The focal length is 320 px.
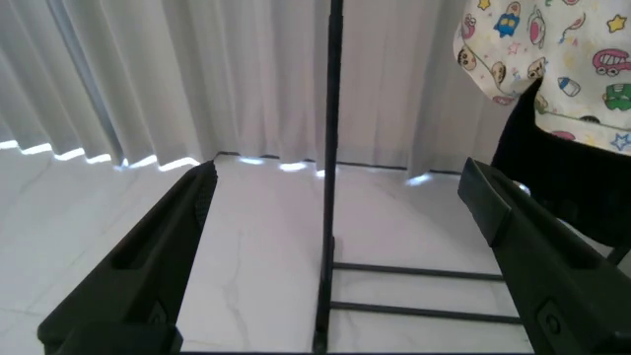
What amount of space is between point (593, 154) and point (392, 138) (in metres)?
0.809

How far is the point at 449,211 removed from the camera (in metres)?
1.264

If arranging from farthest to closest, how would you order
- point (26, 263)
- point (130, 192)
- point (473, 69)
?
point (130, 192) → point (26, 263) → point (473, 69)

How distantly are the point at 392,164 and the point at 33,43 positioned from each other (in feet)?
4.974

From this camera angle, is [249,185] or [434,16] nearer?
[434,16]

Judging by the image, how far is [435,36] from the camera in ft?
3.756

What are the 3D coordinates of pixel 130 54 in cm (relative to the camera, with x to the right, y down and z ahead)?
(-69.1, -47.1, 120.1)

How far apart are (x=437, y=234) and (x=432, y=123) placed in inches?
18.43

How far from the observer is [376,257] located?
3.520ft

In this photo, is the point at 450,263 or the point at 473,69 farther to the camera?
the point at 450,263

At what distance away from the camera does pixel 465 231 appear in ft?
3.846

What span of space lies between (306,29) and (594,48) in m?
0.866

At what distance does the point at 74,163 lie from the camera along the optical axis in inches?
57.97

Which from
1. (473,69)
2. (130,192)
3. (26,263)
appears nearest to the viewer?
(473,69)

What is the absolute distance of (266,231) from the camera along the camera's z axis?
1164mm

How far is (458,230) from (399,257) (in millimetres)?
278

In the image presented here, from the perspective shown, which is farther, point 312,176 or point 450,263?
point 312,176

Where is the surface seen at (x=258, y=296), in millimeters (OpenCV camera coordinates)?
(-161, 347, 945)

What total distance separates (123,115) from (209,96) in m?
0.366

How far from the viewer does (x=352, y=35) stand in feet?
3.922

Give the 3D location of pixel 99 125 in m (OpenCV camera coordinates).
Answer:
(-0.917, -0.228, 1.358)

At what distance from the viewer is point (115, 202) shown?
4.145 ft

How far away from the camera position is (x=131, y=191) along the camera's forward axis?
1.318 m
